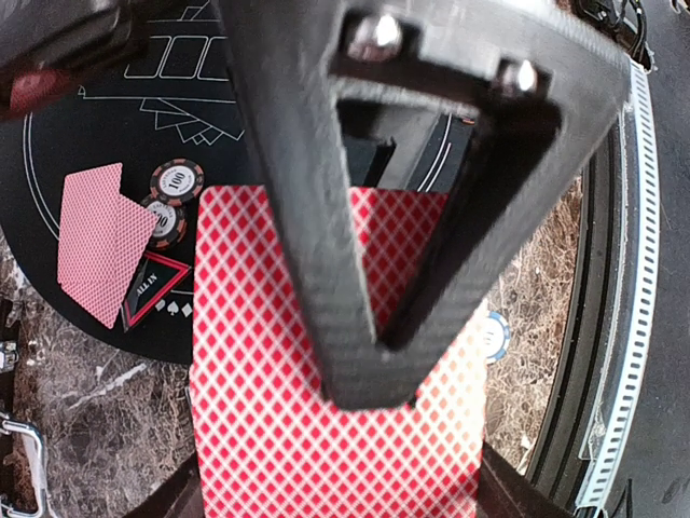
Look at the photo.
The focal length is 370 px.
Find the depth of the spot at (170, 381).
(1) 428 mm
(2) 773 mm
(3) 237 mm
3
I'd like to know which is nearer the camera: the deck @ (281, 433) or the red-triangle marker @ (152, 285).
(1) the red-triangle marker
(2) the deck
2
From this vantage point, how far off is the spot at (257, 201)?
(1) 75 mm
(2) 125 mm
1
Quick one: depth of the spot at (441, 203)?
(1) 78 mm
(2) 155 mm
1
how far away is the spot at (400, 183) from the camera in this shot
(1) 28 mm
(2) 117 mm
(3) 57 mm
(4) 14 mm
2
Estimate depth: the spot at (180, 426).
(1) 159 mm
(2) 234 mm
2
